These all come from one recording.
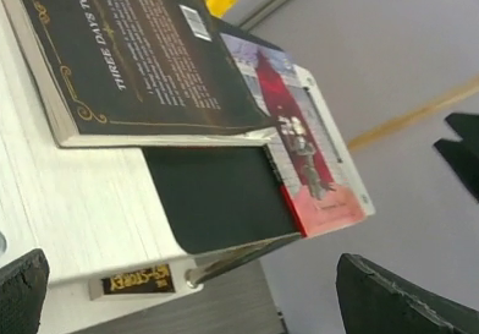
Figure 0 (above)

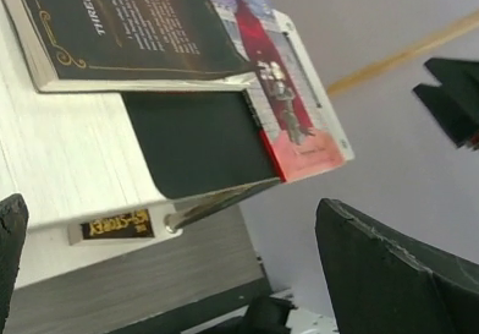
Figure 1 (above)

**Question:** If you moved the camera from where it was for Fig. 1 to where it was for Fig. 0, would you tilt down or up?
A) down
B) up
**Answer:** B

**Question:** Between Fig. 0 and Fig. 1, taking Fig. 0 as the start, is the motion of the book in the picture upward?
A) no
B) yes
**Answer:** B

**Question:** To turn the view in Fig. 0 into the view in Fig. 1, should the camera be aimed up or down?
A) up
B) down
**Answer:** B

